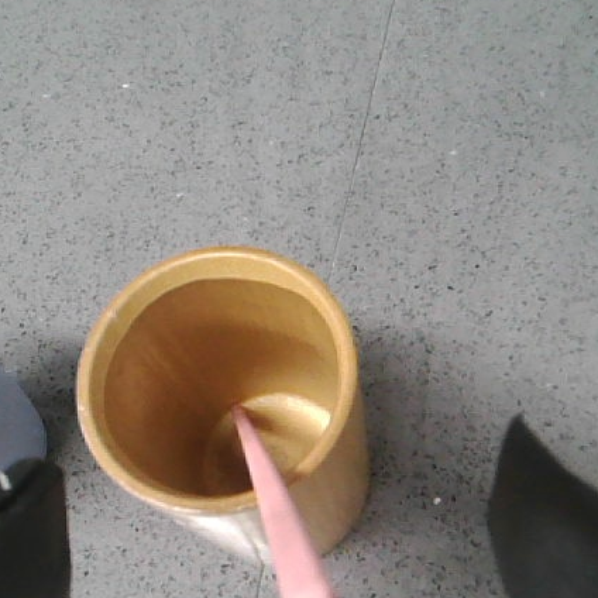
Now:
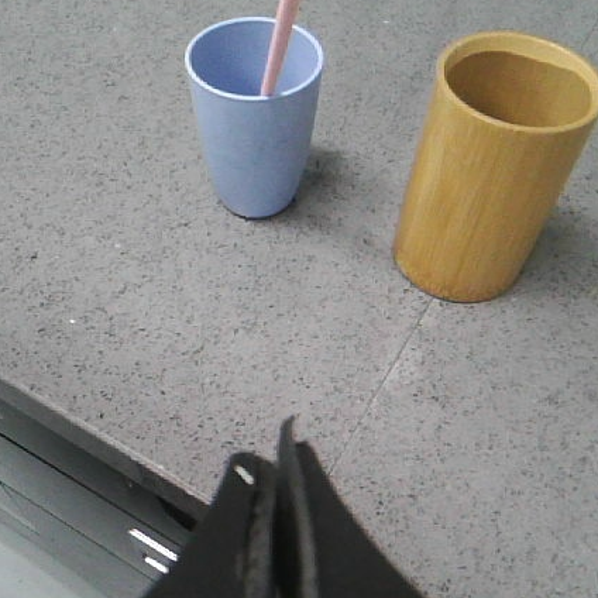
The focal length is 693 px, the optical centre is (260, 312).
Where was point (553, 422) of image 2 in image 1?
out of view
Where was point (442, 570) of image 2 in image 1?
out of view
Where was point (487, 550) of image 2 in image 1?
out of view
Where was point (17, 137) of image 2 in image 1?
out of view
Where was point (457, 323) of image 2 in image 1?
out of view
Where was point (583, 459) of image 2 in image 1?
out of view
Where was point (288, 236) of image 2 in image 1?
hidden
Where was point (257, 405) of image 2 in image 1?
out of view
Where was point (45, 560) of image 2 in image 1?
out of view
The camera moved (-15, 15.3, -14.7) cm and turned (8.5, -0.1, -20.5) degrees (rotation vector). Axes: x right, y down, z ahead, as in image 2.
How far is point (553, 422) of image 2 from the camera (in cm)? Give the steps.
Same point in image 1: out of view, so can't triangulate
Depth by eye ≈ 37.6 cm
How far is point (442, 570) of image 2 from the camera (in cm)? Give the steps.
Same point in image 1: out of view, so can't triangulate
Depth by eye ≈ 33.0 cm
